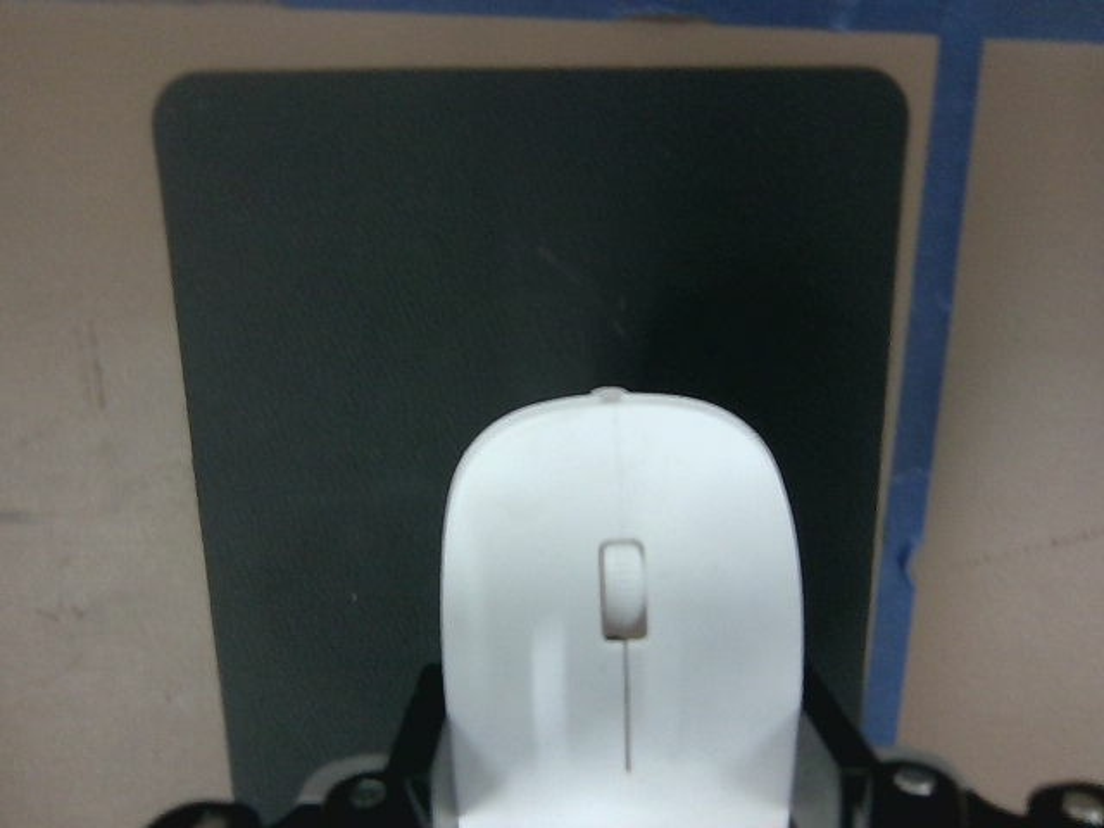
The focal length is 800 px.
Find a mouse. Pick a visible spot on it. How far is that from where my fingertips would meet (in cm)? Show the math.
Where the fingertips would meet: at (614, 702), depth ≈ 16.0 cm
Mouse: at (623, 656), depth ≈ 12.6 cm
Forward = object depth - fingertip depth = 12.6 - 16.0 = -3.4 cm
Right of the fingertips ≈ -0.1 cm
Down from the fingertips ≈ -2.0 cm
Total distance = √(forward² + right² + down²) = √((-3.4)² + (-0.1)² + (-2.0)²) = 3.9 cm
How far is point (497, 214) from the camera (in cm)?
18.1
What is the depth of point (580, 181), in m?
0.180
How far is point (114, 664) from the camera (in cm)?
20.4
